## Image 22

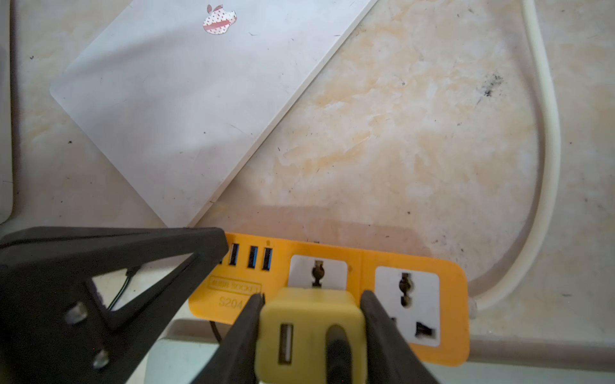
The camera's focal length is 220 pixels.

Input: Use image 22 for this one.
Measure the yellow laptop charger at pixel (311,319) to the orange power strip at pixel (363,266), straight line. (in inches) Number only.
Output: 2.1
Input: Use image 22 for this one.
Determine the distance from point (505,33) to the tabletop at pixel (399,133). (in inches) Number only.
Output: 4.8
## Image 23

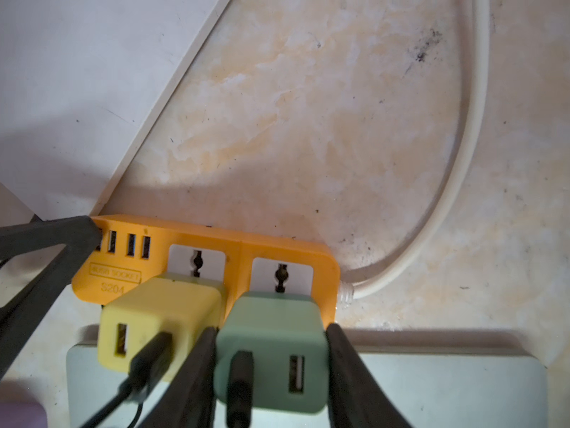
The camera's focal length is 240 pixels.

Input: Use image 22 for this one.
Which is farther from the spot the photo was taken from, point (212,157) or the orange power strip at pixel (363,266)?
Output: point (212,157)
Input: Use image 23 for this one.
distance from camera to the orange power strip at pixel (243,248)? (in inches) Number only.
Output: 5.3
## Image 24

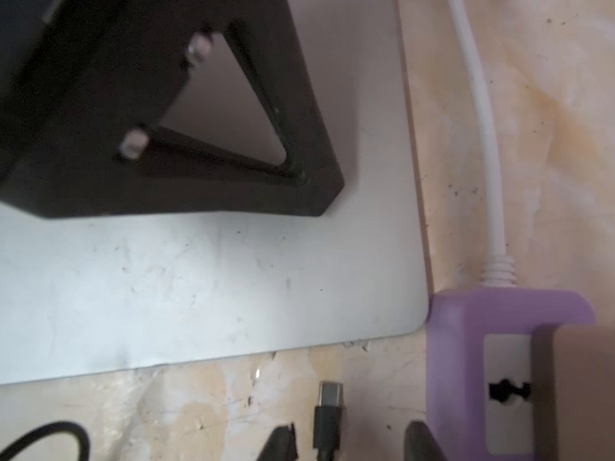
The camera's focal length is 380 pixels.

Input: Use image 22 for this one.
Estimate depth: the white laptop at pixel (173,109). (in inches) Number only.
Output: 7.4
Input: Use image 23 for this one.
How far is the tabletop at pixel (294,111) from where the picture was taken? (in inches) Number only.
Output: 6.3
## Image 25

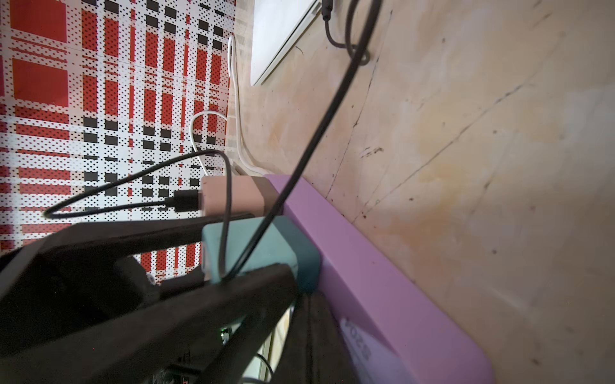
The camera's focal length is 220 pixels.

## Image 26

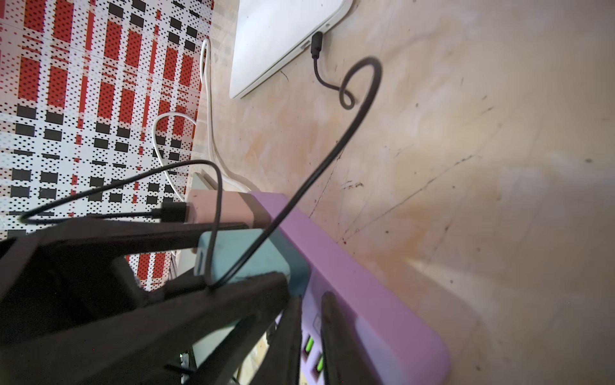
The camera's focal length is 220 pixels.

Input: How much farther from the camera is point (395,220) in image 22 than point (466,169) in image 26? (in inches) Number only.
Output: 2.6
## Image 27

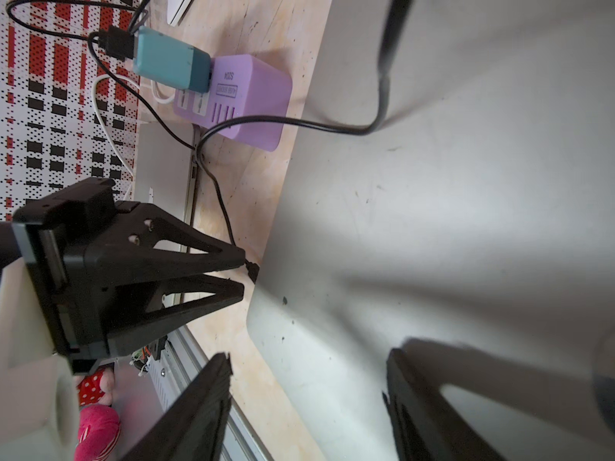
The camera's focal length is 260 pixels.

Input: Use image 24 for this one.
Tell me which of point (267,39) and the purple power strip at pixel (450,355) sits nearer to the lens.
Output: point (267,39)
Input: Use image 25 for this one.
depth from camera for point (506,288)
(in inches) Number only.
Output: 2.7
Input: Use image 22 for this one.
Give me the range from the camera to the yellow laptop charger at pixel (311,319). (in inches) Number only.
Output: 3.2
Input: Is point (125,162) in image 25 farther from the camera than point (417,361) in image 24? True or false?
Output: True
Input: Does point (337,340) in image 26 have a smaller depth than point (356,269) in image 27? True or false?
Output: True
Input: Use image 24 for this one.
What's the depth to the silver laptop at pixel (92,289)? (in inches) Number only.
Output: 5.3
